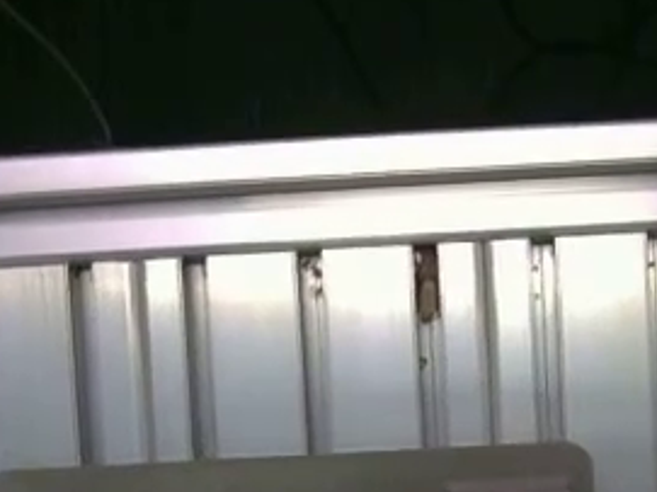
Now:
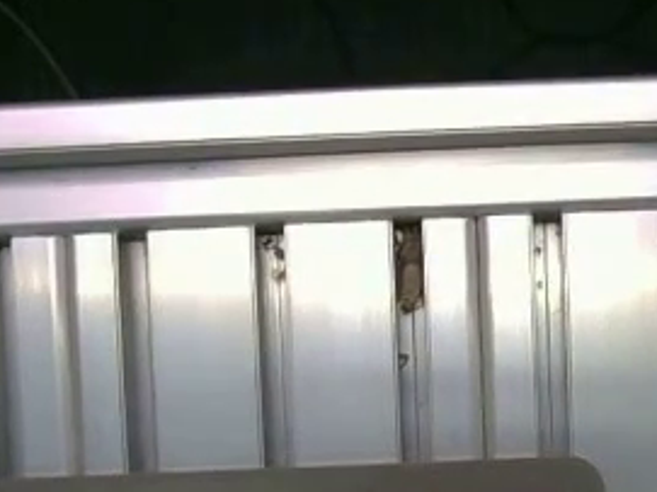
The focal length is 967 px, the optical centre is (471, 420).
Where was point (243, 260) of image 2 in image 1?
[287, 280]
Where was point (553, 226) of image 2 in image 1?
[548, 247]
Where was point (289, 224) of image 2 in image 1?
[326, 249]
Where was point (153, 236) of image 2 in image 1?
[212, 260]
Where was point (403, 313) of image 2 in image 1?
[422, 323]
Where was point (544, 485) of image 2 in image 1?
[542, 466]
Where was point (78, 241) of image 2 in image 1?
[148, 265]
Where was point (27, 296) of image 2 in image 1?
[106, 312]
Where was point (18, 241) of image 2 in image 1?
[98, 265]
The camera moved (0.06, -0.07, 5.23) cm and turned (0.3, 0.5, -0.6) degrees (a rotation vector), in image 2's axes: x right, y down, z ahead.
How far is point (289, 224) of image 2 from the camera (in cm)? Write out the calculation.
Match in image 1: (326, 249)
Lens distortion: small
Corrected for the turn = (326, 249) rotated by (-0.3, -0.5, 0.6) degrees = (319, 252)
Shift in x = 319 - 289 = 30 px
Pixels from centre = 319 - 471 = -152 px
Depth = (focal length * move right - pixels from centre * move ahead) / shift = (967 * 0.06 - (-152) * 5.23) / 30 = (58.02 - (-794.96)) / 30 = 852.98 / 30 = 28.4 cm
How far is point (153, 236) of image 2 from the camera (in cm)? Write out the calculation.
Match in image 1: (212, 260)
Lens distortion: small
Corrected for the turn = (212, 260) rotated by (-0.3, -0.5, 0.6) degrees = (205, 262)
Shift in x = 205 - 153 = 52 px
Pixels from centre = 205 - 471 = -266 px
Depth = (focal length * move right - pixels from centre * move ahead) / shift = (967 * 0.06 - (-266) * 5.23) / 52 = (58.02 - (-1391.18)) / 52 = 1449.2 / 52 = 27.9 cm
